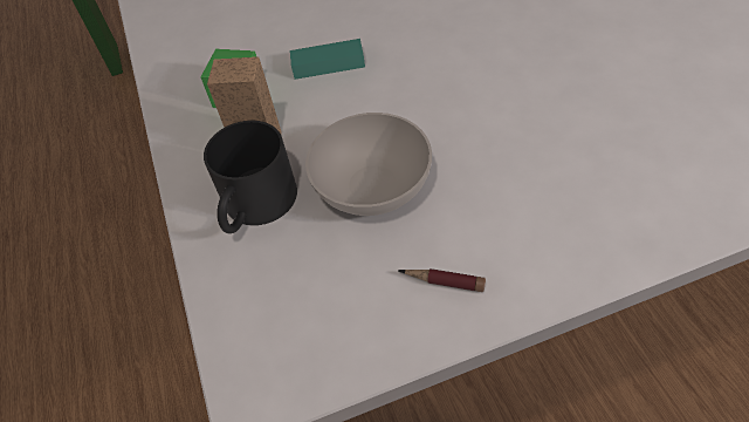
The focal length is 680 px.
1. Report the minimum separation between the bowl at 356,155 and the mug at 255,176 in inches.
0.7 inches.
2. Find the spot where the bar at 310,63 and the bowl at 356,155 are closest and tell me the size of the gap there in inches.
5.4 inches.
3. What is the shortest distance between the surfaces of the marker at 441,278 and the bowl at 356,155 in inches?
2.5 inches.
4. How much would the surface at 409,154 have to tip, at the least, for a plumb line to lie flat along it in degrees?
42 degrees.
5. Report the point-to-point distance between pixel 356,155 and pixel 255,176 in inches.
5.5 inches.
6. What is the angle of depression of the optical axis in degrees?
52 degrees.
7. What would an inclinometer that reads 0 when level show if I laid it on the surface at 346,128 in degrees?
74 degrees.
